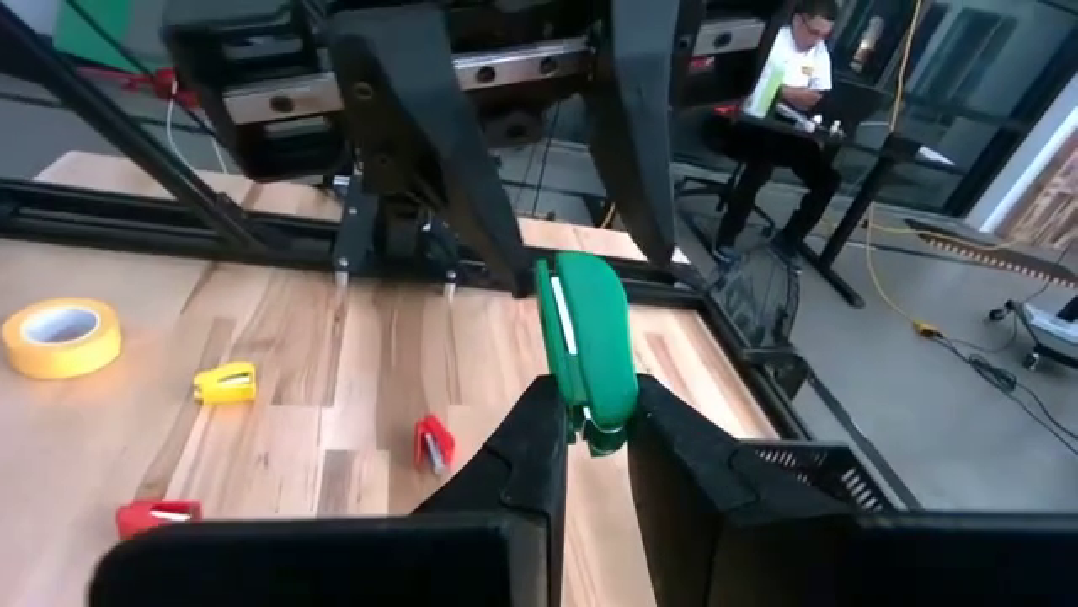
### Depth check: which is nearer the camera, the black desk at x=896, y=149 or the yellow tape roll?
yellow tape roll

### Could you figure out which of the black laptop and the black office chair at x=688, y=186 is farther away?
black office chair

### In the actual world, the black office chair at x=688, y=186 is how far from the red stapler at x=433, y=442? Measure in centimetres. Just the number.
317.7

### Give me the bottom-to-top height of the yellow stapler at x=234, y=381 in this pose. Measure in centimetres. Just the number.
1.6

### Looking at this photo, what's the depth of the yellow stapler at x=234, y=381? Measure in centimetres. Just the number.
39.2

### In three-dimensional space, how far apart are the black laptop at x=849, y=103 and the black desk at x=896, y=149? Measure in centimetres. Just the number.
33.1

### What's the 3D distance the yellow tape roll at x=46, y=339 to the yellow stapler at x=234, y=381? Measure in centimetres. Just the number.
13.6

